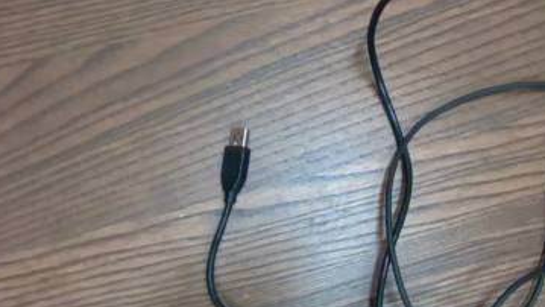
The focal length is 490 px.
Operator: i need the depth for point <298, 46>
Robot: 13.6 inches.
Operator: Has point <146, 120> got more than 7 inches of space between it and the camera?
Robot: Yes.
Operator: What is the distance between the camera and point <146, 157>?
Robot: 13.0 inches.
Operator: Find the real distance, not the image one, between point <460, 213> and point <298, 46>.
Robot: 6.2 inches.
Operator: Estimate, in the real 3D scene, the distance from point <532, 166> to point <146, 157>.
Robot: 10.2 inches.
